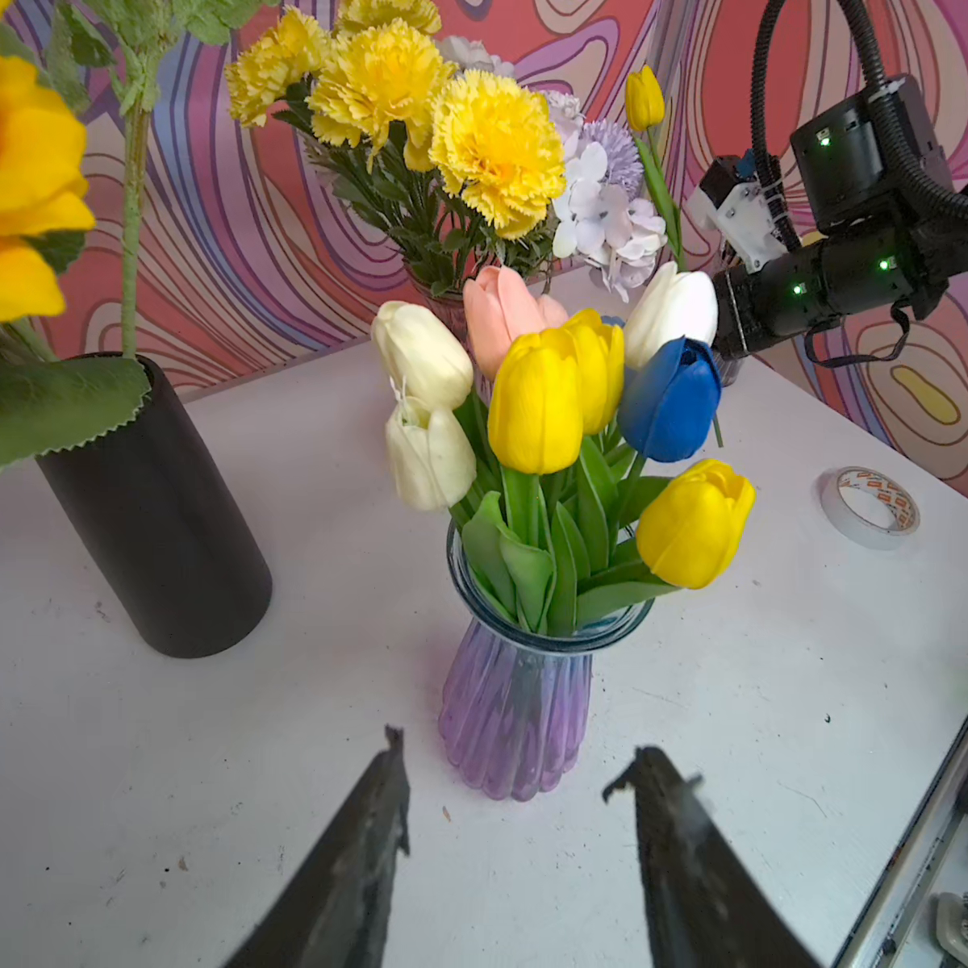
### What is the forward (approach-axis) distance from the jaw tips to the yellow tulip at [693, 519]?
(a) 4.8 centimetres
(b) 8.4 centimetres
b

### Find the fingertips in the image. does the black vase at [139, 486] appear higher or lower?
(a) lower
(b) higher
b

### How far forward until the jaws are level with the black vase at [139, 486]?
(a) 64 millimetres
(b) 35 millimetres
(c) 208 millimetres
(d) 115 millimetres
c

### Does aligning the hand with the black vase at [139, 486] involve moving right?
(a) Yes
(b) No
b

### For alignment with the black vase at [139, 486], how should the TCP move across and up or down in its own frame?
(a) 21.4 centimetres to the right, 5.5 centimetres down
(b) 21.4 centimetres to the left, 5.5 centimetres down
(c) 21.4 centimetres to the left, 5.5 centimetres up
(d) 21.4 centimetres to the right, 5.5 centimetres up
b

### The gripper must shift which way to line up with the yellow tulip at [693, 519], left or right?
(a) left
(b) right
b

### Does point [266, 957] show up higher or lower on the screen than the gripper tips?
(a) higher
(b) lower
b

